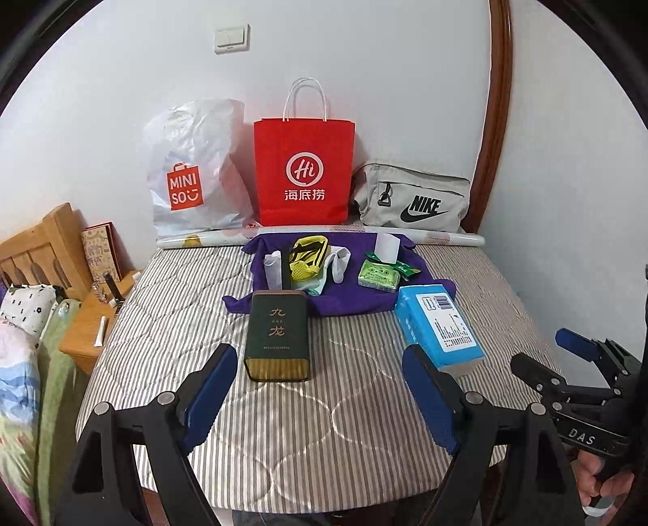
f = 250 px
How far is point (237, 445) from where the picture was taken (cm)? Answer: 24
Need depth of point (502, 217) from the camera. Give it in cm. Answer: 64
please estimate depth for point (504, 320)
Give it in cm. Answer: 42
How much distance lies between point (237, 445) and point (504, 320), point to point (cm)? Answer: 53
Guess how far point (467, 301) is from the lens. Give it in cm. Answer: 46
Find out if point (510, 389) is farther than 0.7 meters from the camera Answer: Nope.
